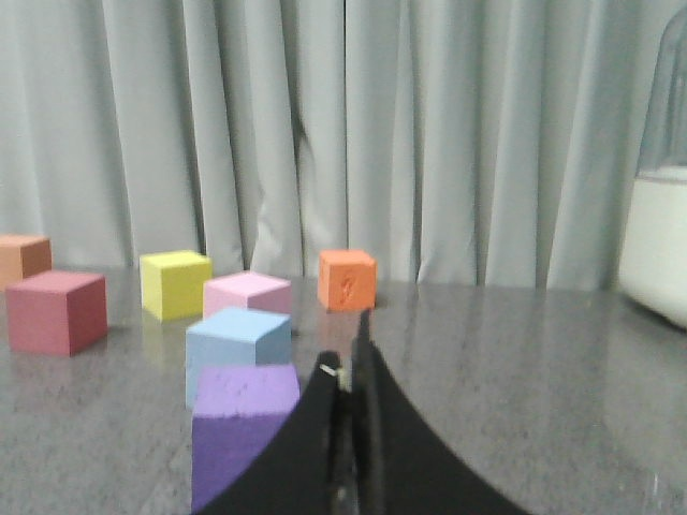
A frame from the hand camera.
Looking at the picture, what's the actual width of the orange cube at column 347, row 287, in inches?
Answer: 2.8in.
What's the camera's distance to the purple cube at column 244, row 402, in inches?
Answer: 11.4in.
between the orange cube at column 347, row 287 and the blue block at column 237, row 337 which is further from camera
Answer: The orange cube.
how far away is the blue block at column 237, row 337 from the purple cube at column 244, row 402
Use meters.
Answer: 0.094m.
